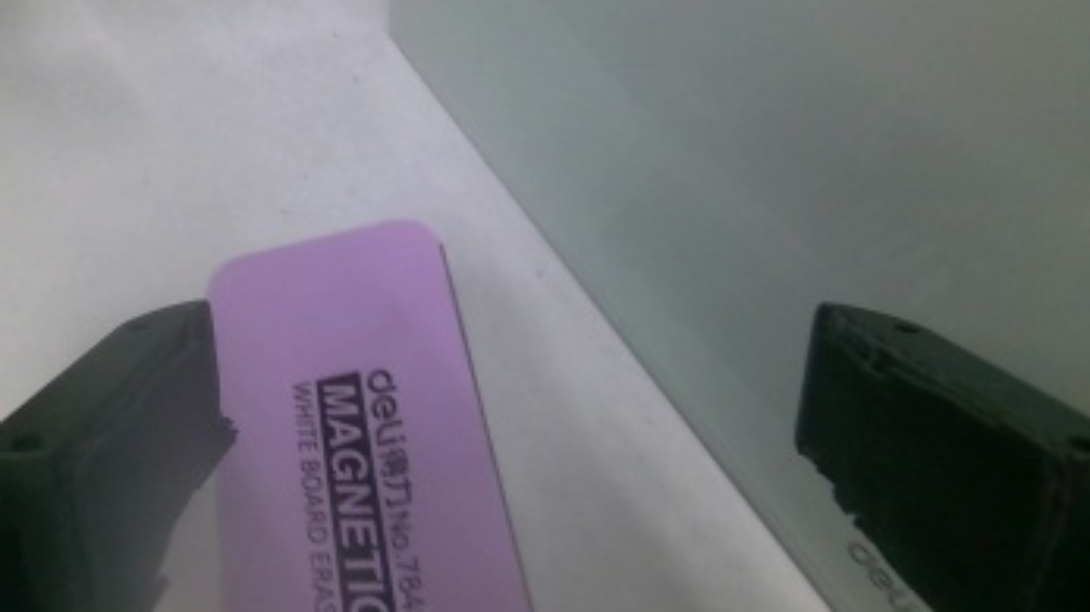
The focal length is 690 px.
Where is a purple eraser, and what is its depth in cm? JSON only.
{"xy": [369, 563], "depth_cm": 11.2}
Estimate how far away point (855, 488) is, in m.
0.08
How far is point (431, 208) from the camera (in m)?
0.18
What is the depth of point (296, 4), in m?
0.23
